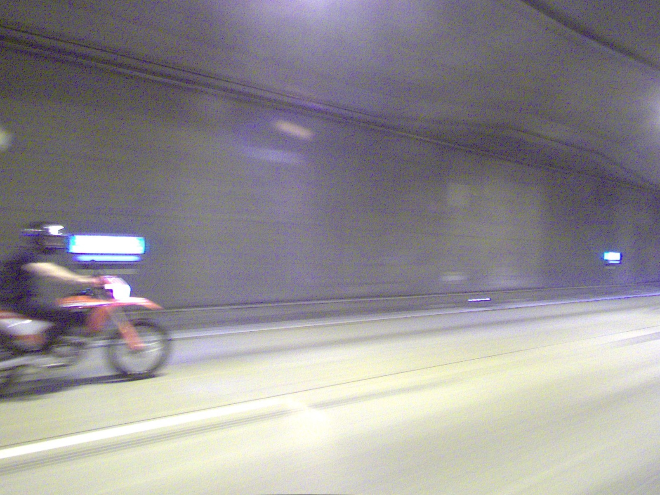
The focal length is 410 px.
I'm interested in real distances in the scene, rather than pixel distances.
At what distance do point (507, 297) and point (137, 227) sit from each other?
11.2 m

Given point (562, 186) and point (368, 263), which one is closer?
point (368, 263)

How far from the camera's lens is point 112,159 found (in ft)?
25.3

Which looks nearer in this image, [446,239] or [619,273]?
[446,239]

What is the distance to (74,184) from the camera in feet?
24.1

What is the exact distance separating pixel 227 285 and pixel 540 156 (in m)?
13.3

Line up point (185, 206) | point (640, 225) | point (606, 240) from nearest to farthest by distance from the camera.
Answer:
point (185, 206), point (606, 240), point (640, 225)

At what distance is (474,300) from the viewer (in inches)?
493

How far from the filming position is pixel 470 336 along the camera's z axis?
24.1 ft

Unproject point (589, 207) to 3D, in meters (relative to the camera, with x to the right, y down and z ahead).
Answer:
(11.35, -1.67, 18.50)

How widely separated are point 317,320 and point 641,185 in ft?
69.3

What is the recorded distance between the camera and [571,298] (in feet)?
46.0

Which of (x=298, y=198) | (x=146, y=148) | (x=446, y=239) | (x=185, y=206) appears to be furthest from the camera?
(x=446, y=239)

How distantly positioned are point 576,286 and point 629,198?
7162mm

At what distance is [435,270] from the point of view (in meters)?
13.0

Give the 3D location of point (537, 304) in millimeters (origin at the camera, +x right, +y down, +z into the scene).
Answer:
(6073, 1613, 12294)

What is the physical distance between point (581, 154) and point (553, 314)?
417 inches

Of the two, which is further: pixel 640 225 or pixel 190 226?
pixel 640 225

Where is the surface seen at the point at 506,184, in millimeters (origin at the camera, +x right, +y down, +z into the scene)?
(6315, -2194, 15020)

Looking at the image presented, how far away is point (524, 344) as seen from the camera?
6.90 m

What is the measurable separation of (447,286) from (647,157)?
12.1 meters

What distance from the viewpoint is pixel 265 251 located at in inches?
379

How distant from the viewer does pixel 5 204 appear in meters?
6.77
